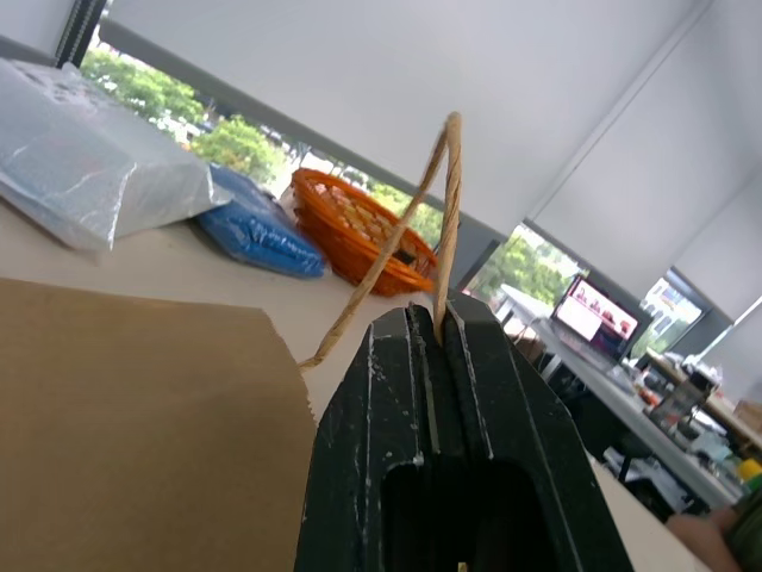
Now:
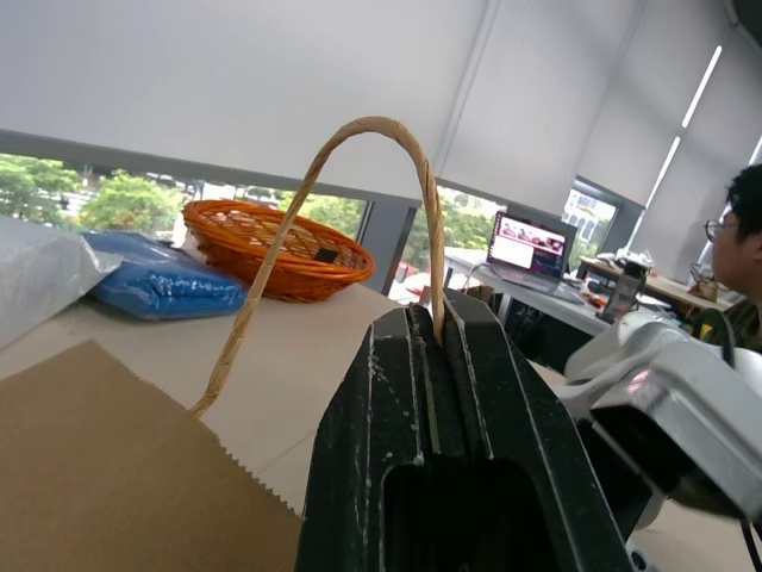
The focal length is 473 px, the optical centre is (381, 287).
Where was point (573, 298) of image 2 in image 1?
[625, 385]
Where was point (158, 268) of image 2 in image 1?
[259, 216]
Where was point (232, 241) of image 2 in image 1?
[327, 214]
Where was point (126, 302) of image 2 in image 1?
[223, 235]
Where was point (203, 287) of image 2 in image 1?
[289, 246]
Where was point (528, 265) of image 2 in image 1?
[590, 336]
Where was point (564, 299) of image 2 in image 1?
[616, 383]
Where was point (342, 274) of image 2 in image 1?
[413, 279]
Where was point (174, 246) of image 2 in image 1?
[275, 200]
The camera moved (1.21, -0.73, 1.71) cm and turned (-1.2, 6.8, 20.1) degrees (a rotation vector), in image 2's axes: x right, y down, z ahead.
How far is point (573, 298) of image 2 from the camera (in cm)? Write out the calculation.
Same point in image 1: (625, 385)
Lens distortion: small
Without the rotation = (625, 385) rotated by (1.2, -6.8, -20.1) degrees = (574, 295)
Parallax in y = 295 − 298 = -3 px, too small to triangulate
Estimated depth ≈ 145.1 cm
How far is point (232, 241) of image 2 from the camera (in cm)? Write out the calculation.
Same point in image 1: (327, 214)
Lens distortion: small
Without the rotation = (327, 214) rotated by (1.2, -6.8, -20.1) degrees = (246, 236)
Parallax in x = 246 − 232 = 14 px
Pixels from centre = 246 − 381 = -135 px
Depth = (focal length × move right − pixels from centre × move ahead) ÷ parallax = (473 × 1.21 − (-135) × 1.71) ÷ 14 = (572.33 − (-230.85)) ÷ 14 = 803.18 ÷ 14 = 57.4 cm
